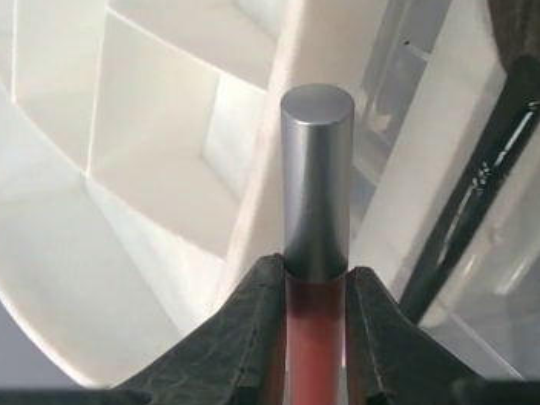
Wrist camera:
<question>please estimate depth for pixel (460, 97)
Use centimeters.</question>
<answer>It's about 22.0 cm away.</answer>
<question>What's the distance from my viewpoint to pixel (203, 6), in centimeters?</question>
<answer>20.7 cm.</answer>
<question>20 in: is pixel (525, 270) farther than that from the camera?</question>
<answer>No</answer>
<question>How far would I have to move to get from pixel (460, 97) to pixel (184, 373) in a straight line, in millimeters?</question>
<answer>Straight line: 164 mm.</answer>
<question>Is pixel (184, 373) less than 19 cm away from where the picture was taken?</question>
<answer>Yes</answer>
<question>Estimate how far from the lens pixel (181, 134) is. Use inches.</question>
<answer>Somewhere near 9.3 in.</answer>
